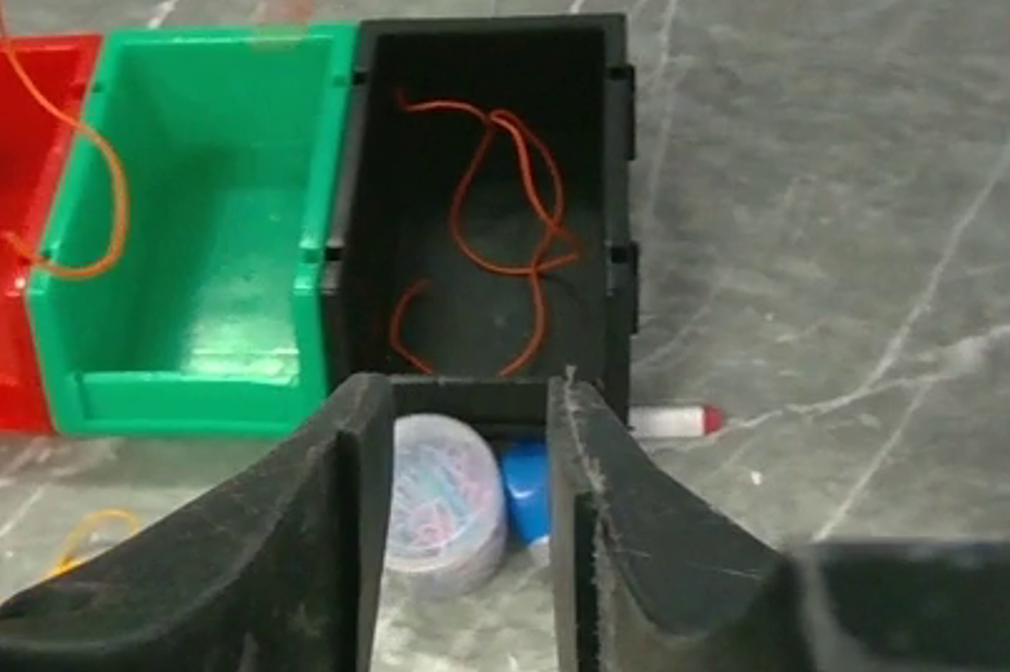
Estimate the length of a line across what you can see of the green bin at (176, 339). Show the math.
Physical size ≈ 18.3 cm
Opposite edges: (170, 434), (202, 29)
Apparent size = √((202 − 170)² + (434 − 29)²) = 406 px
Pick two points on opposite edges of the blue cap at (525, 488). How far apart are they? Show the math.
Physical size ≈ 4.2 cm
Opposite edges: (523, 442), (529, 547)
Apparent size = √((529 − 523)² + (547 − 442)²) = 105 px
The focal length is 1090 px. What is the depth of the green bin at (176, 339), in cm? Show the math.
Distance = focal length × physical size / apparent size = 1090 × 18.3 / 406 = 49.1 cm
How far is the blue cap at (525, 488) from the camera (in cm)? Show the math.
Distance = focal length × physical size / apparent size = 1090 × 4.2 / 105 = 43.6 cm
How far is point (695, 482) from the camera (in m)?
0.450
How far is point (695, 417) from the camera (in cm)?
45.2
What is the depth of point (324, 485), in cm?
10.5
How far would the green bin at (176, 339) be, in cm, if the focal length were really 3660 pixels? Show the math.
Distance = focal length × physical size / apparent size = 3660 × 18.3 / 406 = 165.0 cm
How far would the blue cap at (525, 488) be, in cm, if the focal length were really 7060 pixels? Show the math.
Distance = focal length × physical size / apparent size = 7060 × 4.2 / 105 = 282.4 cm
